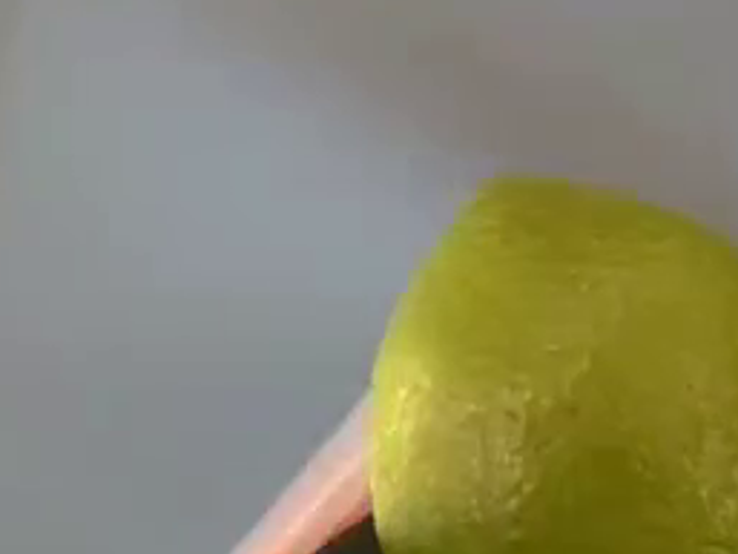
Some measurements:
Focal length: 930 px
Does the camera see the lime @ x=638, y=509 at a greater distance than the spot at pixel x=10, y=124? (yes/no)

no

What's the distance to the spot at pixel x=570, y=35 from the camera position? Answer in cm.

about 32.6 centimeters

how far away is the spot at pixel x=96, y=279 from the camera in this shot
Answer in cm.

about 30.8 centimeters

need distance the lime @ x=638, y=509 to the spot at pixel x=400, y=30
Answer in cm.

about 28.2 centimeters

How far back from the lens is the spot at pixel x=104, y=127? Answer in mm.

about 323 millimeters

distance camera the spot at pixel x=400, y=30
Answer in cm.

about 32.9 centimeters

